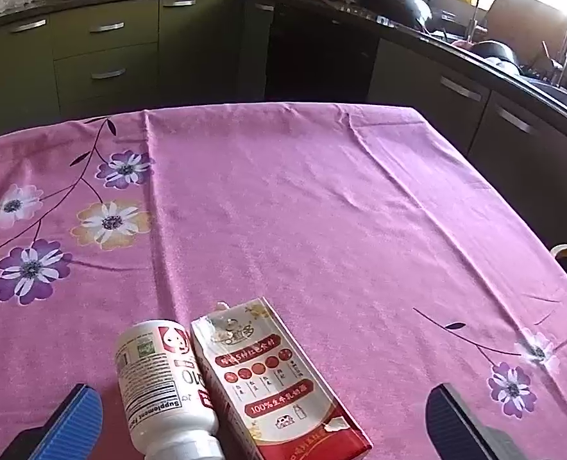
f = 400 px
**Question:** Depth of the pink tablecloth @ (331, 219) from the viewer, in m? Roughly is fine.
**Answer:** I'd say 0.37 metres.

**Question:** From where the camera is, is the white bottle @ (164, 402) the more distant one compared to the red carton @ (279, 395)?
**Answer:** nope

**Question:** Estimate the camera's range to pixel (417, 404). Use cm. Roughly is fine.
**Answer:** Roughly 23 centimetres from the viewpoint.

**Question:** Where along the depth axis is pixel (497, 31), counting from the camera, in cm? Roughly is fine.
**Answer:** I'd estimate 116 centimetres.

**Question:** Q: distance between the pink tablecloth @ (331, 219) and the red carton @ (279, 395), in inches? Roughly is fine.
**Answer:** About 8 inches apart.

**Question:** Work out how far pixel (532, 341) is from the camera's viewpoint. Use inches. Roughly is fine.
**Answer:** About 11 inches from the camera.

